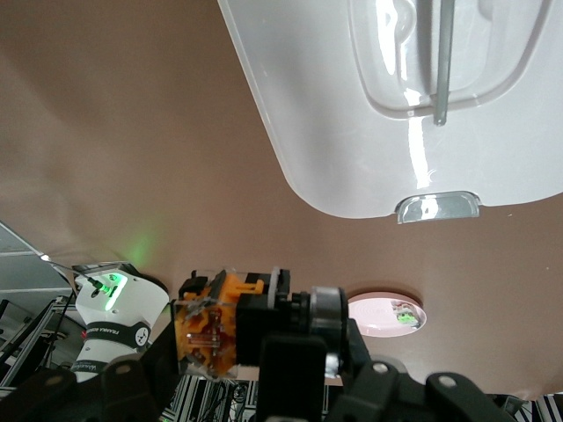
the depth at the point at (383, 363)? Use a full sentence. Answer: Looking through the camera, the point at (383, 363) is about 11.3 centimeters away.
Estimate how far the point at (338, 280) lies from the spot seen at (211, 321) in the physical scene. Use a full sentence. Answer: A straight line from the spot seen at (211, 321) to the point at (338, 280) would be 55.4 centimeters long.
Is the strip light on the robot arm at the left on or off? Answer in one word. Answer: On
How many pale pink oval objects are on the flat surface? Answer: There is one pale pink oval object on the surface.
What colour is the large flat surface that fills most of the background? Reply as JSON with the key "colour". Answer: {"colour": "brown"}
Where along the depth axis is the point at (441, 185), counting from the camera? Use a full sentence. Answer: Along the camera's viewing axis, the point at (441, 185) is 26.0 centimeters out.
